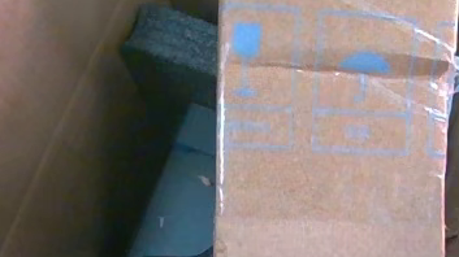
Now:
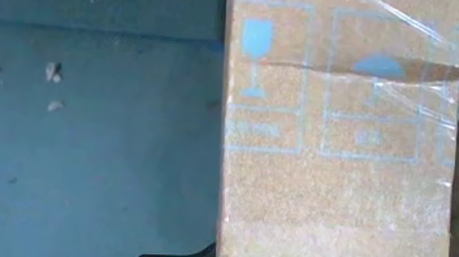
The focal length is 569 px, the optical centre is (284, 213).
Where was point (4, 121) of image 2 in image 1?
[204, 212]
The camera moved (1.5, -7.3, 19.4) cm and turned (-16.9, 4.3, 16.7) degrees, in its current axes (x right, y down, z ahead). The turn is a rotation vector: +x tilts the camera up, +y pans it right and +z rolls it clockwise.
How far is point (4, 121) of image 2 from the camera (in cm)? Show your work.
Match in image 1: (204, 212)
Lens distortion: small
With the camera's turn undone = (204, 212) rotated by (16.9, -4.3, -16.7) degrees = (134, 72)
Parallax in x = 134 - 4 = 130 px
Pixels from centre = 134 - 284 = -150 px
Depth = (focal length × move right - pixels from centre × move ahead) / parallax = (569 × 1.5 - (-150) × 19.4) / 130 = (853.5 - (-2910)) / 130 = 3763.5 / 130 = 28.9 cm
